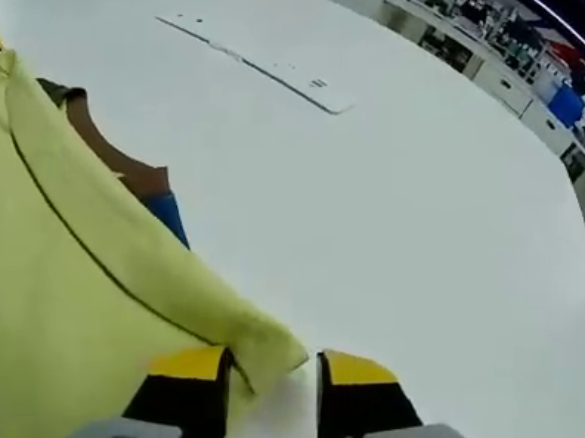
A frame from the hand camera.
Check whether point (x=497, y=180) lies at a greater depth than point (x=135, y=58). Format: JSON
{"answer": true}
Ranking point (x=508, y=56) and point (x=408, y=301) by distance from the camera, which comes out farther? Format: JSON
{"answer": "point (x=508, y=56)"}
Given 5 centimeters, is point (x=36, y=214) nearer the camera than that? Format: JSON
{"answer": false}
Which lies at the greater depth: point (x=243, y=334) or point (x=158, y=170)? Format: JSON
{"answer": "point (x=158, y=170)"}
